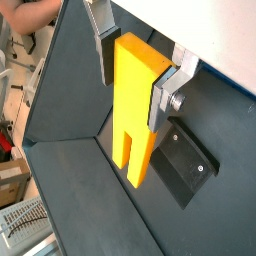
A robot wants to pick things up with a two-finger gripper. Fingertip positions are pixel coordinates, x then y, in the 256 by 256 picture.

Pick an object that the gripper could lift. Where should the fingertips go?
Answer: [[190, 147], [199, 134]]

